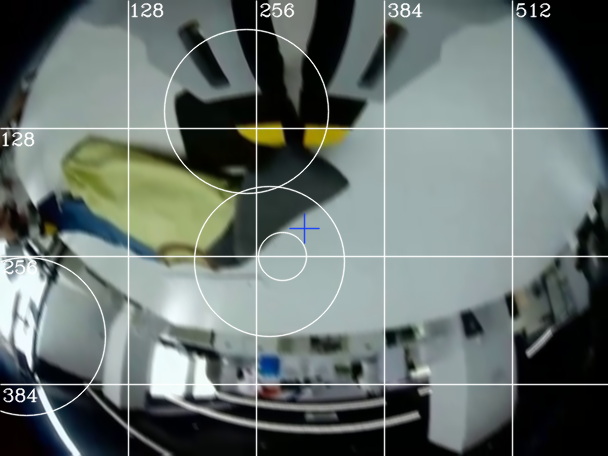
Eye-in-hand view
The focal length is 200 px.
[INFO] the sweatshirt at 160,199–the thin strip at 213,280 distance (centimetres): 24.0
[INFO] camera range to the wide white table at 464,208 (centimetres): 22.2
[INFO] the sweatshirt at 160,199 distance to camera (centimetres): 22.2
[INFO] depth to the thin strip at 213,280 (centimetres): 40.9
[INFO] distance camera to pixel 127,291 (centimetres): 59.5
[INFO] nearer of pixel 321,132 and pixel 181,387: pixel 321,132
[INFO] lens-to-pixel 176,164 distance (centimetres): 18.8
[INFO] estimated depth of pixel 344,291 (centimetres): 43.1
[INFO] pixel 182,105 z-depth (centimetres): 13.3
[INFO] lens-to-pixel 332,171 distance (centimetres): 12.4
